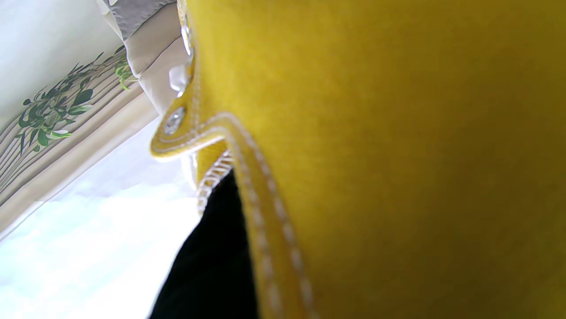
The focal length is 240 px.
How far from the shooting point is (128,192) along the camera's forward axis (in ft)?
1.730

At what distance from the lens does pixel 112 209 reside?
0.533 meters

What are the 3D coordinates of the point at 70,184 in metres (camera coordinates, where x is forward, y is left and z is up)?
(0.536, 0.483, -0.049)

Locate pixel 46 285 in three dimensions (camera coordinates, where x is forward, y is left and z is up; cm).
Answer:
(55.8, 56.5, -28.9)

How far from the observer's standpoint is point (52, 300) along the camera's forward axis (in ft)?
1.845

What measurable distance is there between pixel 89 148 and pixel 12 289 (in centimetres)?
38.8

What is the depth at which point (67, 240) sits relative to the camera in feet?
1.785

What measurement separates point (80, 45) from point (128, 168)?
19.51 inches

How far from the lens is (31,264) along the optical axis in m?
0.550

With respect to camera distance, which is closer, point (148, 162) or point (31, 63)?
point (148, 162)

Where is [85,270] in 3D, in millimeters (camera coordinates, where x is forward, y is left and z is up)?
(554, 467, -248)

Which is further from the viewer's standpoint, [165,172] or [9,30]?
[9,30]

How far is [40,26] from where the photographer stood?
72.0 cm

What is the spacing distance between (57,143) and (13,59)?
42.2 cm

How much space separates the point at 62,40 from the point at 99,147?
1.516ft

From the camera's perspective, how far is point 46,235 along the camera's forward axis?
0.542m

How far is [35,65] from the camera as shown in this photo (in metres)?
0.721

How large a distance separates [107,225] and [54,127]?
29.3cm

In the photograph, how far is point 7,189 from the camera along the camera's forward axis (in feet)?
1.838

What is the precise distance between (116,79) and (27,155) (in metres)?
0.288
